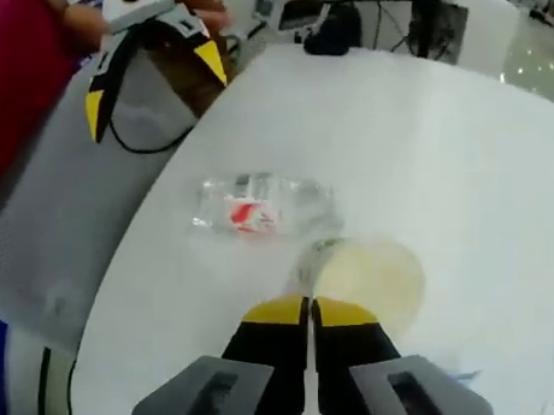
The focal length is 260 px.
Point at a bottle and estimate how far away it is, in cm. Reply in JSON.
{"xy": [261, 202], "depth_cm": 22.5}
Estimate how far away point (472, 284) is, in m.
0.208
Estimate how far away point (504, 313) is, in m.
0.183
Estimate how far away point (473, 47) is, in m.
1.365
